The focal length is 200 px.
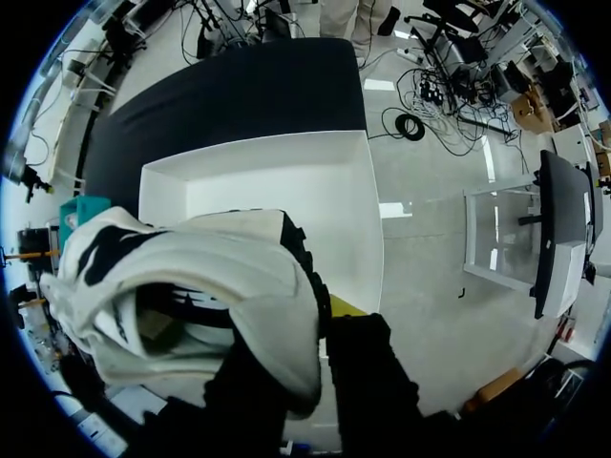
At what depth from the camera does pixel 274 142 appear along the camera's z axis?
0.257 metres

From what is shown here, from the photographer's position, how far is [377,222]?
22.9 cm

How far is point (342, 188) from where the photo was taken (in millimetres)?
370

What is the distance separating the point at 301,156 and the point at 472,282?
1531 mm

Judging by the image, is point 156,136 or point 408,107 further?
point 408,107

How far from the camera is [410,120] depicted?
42.75 inches

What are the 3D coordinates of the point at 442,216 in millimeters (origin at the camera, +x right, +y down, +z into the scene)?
(855, -53, 1097)

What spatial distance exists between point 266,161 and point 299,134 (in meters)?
0.125

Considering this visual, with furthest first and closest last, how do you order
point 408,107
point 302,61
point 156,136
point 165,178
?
point 408,107 > point 156,136 > point 302,61 > point 165,178

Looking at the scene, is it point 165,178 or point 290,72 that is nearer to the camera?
point 165,178

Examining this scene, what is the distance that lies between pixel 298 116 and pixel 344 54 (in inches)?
9.01

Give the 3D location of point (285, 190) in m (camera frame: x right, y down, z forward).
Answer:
(-0.046, -0.065, 0.379)

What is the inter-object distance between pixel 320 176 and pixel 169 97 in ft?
1.751

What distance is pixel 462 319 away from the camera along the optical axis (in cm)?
109.5

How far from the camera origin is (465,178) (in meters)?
1.068

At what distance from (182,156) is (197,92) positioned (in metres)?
0.312

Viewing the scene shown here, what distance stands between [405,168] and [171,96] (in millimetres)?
1231

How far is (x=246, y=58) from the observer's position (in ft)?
1.259

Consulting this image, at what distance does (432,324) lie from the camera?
1115mm

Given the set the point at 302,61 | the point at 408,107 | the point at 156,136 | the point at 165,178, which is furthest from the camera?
the point at 408,107

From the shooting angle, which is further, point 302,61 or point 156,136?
point 156,136

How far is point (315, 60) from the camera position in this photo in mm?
370

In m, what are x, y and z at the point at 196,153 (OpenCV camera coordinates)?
(-0.170, -0.107, 0.253)
